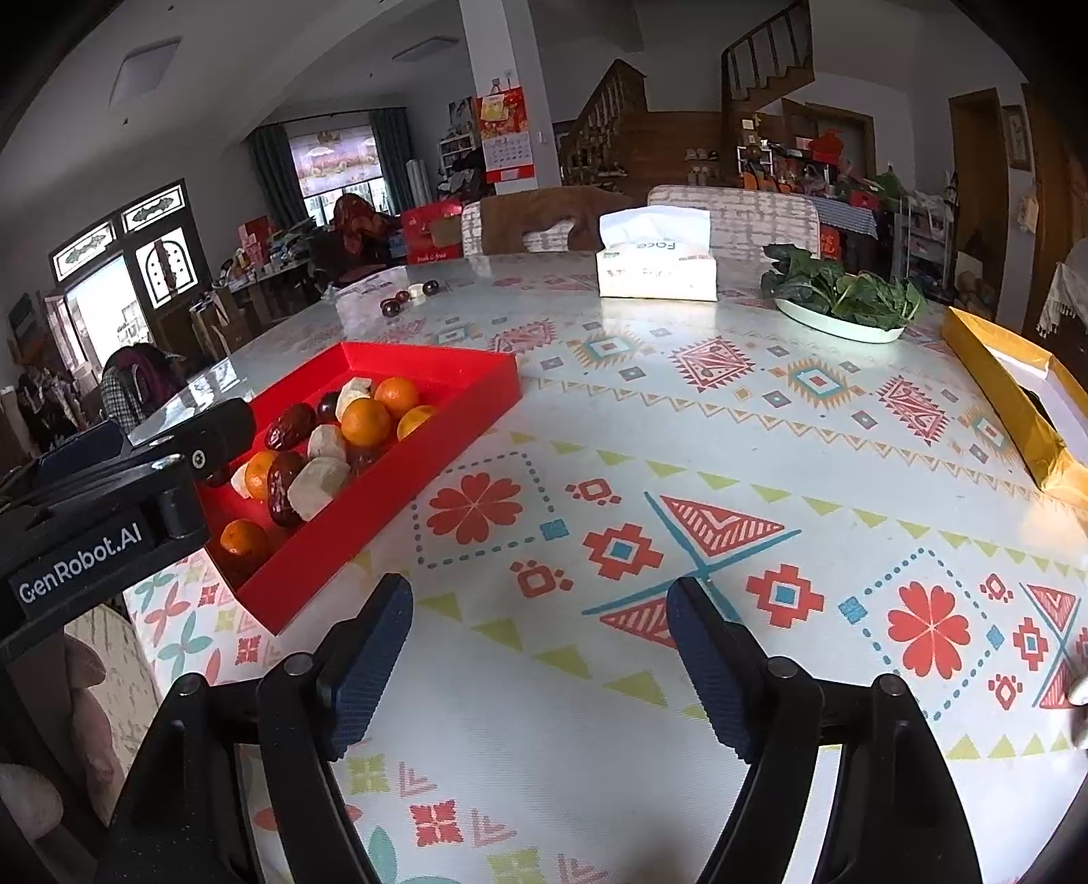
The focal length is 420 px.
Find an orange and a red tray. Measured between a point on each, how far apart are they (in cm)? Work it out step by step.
Orange: at (421, 413), depth ≈ 25.3 cm
Red tray: at (470, 388), depth ≈ 25.6 cm
Offset across the image ≈ 3.4 cm
Depth offset = 25.6 - 25.3 = 0.3 cm
Straight-line distance = √(offset across the image² + depth offset²) = √(3.4² + 0.3²) = 3.4 cm
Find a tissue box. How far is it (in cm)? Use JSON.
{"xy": [674, 271], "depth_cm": 41.1}
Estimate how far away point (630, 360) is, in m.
0.33
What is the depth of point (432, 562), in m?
0.20
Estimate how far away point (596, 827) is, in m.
0.10
